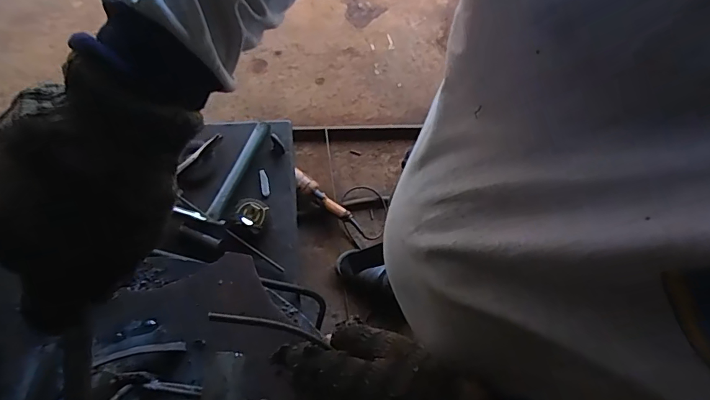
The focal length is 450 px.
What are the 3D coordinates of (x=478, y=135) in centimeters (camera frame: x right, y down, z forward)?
(7.3, -3.9, 27.5)

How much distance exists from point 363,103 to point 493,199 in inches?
50.83

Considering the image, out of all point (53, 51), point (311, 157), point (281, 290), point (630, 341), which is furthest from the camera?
point (53, 51)

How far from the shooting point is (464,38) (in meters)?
0.256

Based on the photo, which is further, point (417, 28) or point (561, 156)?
point (417, 28)

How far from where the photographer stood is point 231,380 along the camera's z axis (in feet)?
1.123

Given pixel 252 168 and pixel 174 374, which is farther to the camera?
pixel 252 168

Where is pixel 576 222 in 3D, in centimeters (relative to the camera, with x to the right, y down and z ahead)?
(9.7, 1.0, 20.3)

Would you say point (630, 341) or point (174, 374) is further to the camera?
point (174, 374)

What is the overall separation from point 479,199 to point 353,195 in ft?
3.617

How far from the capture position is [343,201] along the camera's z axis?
1349mm

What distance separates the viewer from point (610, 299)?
20.2 centimetres

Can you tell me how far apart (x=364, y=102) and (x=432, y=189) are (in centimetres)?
124.6

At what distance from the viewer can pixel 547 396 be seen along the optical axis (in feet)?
0.898

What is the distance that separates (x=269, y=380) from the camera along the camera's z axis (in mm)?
387

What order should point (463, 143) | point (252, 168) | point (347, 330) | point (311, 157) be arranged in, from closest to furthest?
point (463, 143) → point (347, 330) → point (252, 168) → point (311, 157)

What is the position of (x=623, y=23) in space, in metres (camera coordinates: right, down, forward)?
(0.096, -0.063, 0.169)

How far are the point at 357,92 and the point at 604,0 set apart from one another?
1.381m

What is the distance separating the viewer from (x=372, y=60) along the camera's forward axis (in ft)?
5.265

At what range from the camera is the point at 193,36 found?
0.771ft

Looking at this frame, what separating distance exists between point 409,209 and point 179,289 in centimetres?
23.1

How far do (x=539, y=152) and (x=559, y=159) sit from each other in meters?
0.013

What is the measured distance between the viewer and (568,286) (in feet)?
0.705
